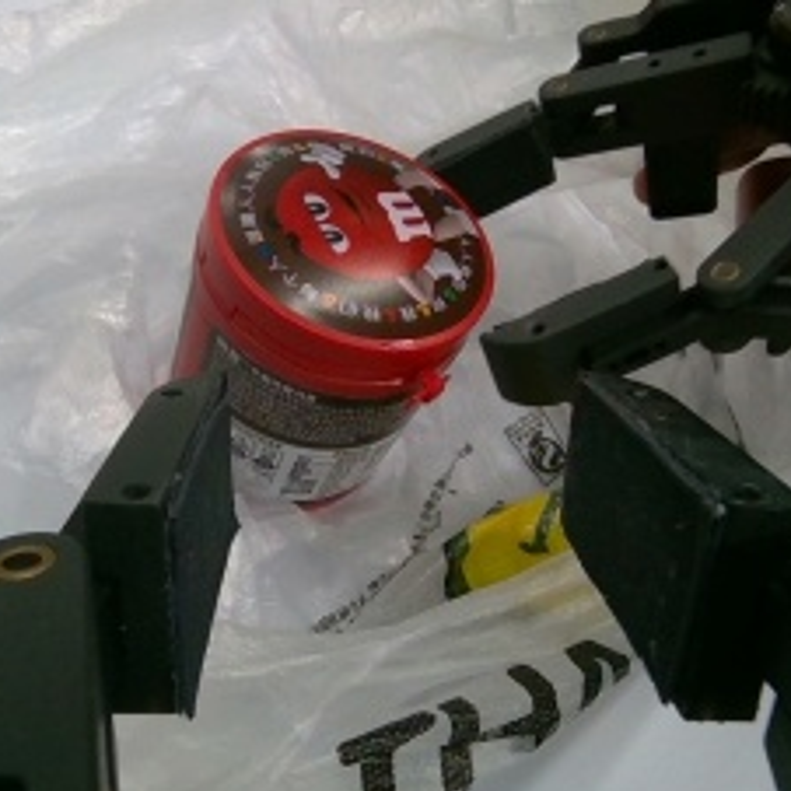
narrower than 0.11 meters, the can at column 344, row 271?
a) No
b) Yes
b
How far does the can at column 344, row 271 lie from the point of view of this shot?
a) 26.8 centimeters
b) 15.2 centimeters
b
